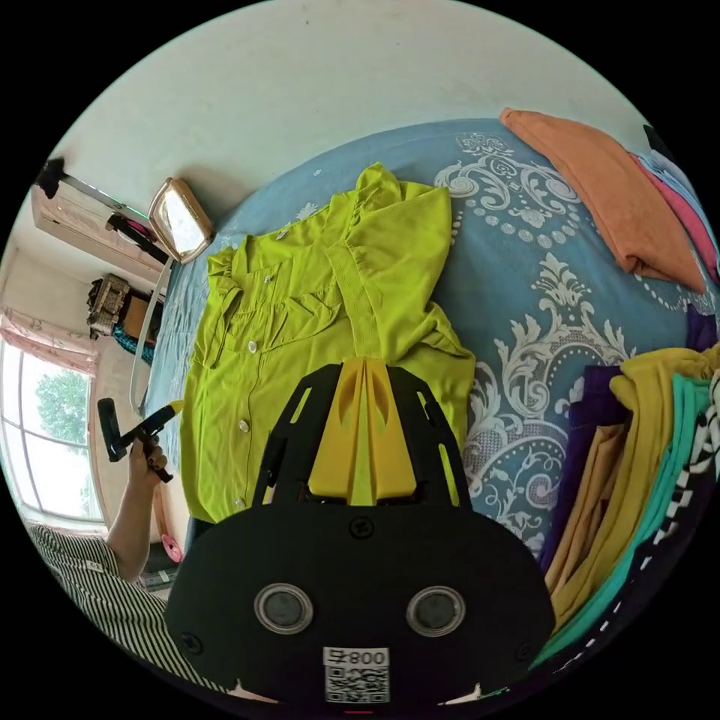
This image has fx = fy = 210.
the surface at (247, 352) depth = 38.8 centimeters
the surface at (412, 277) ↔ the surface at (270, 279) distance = 32.0 centimeters
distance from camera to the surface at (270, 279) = 40.7 centimeters
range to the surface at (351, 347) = 28.0 centimeters
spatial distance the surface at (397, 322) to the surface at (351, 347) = 8.0 centimeters
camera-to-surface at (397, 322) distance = 22.6 centimeters
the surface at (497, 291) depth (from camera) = 21.7 centimeters
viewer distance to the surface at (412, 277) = 23.9 centimeters
